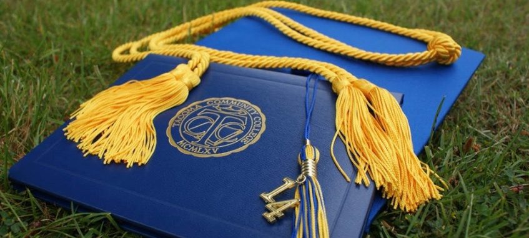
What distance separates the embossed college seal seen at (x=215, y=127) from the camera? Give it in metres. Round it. 0.44m.
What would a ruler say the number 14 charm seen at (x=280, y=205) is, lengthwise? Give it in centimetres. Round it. 3cm.
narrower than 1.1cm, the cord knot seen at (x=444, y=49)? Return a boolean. False
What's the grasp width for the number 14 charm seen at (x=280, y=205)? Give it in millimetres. 16mm.
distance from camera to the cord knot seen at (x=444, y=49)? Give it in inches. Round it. 20in.
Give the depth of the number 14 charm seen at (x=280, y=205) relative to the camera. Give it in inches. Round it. 15in.
